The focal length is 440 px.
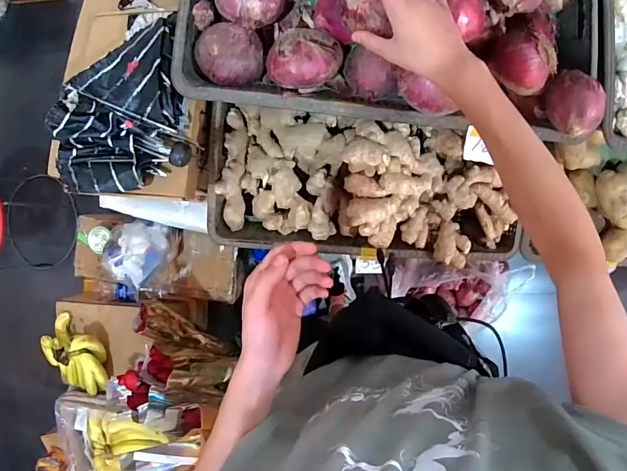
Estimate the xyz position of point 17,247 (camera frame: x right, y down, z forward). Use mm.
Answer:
(-1267, 82, 1566)

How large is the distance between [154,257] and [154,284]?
5.18 inches

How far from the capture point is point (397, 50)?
41.4cm

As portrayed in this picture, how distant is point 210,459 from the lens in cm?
40.9

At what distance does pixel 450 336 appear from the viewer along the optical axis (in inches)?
22.41

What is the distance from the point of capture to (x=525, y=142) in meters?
0.37

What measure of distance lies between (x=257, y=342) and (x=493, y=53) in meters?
0.45

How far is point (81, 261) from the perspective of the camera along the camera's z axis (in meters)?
1.19

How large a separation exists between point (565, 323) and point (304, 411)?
292mm

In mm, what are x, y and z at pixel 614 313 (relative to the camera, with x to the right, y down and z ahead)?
(242, 69, 288)

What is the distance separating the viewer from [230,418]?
41.3 cm

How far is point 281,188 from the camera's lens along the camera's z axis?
786mm

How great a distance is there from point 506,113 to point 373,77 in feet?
0.68

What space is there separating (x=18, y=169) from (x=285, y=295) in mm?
1670

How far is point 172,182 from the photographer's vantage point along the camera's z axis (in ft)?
2.13

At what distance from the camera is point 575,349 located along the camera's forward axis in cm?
30.0

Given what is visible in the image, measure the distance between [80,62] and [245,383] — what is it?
2.042ft

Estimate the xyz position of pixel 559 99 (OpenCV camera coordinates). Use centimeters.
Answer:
(31.7, -16.7, 47.6)
